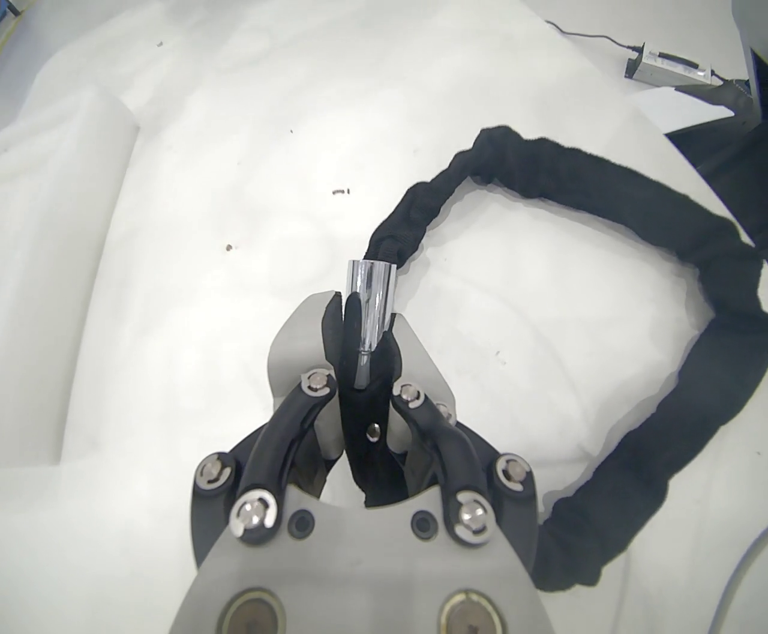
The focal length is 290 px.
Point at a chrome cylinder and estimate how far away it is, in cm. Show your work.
Pixel: (369, 278)
Opposite edges: (363, 387), (372, 261)
Apparent size = √((372 - 363)² + (387 - 261)²) = 126 px
Real size ≈ 4.9 cm
Distance from the camera = focal length × real size / apparent size = 290 × 4.9 / 126 = 11.3 cm
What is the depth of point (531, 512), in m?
0.065
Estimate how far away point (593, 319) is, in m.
0.136
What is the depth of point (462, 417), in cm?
13.1
